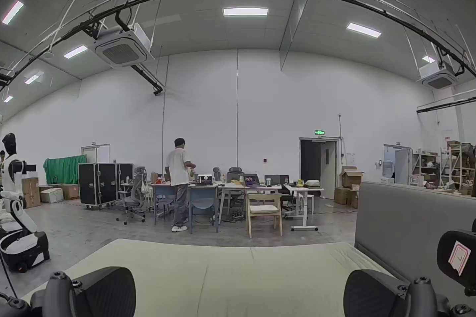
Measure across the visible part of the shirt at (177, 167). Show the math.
Physical size: about 68.0 cm
Edges: (177, 185), (178, 147)
Apparent size = sqrt((178 - 177)^2 + (185 - 147)^2) = 38 px
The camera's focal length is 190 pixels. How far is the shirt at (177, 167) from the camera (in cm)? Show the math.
Distance = focal length * physical size / apparent size = 190 * 68.0 / 38 = 340.0 cm
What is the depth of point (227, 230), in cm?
324.4
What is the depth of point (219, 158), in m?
5.998
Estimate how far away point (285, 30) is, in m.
4.600
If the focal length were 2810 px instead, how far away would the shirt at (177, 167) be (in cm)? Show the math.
Distance = focal length * physical size / apparent size = 2810 * 68.0 / 38 = 5028.4 cm
